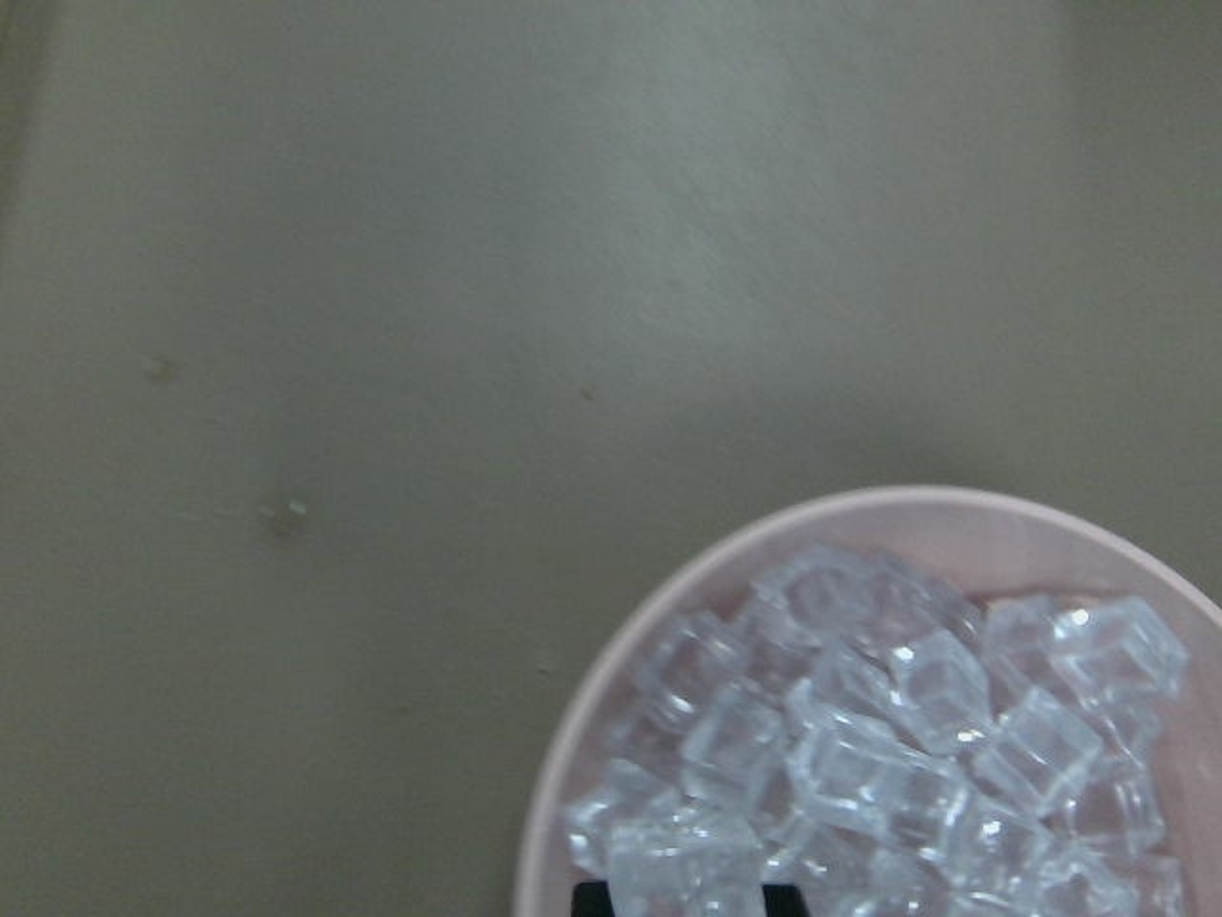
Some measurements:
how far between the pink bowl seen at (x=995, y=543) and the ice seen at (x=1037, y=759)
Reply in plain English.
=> In the real scene, the pink bowl seen at (x=995, y=543) and the ice seen at (x=1037, y=759) are separated by 0.060 m, point to point.
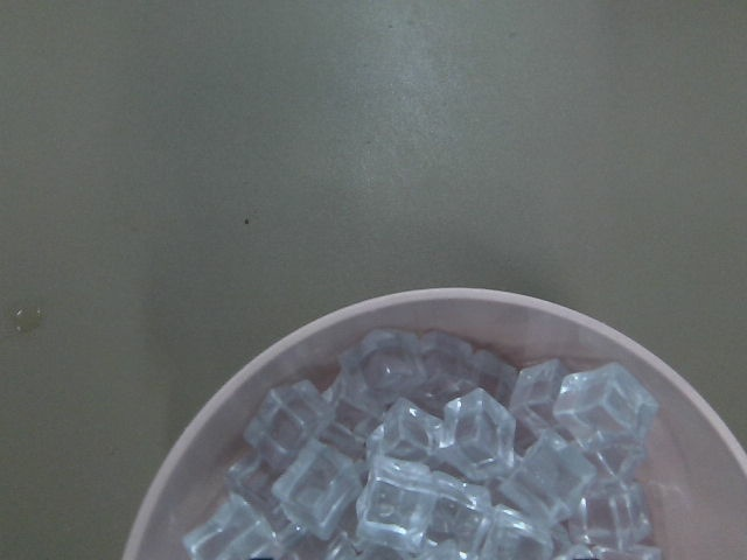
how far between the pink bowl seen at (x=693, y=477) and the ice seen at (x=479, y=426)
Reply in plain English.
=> In the real scene, the pink bowl seen at (x=693, y=477) and the ice seen at (x=479, y=426) are separated by 0.073 m, point to point.
